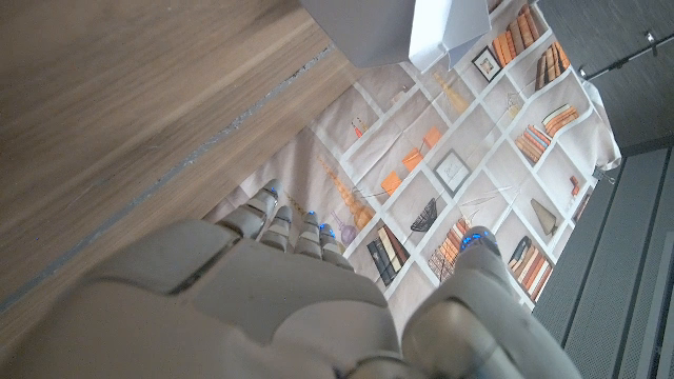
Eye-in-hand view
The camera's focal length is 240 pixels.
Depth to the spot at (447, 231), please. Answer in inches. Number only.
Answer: 25.7
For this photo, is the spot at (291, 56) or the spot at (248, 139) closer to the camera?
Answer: spot at (291, 56)
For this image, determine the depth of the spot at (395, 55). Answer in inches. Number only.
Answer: 6.2
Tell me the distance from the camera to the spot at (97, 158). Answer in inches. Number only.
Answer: 6.3
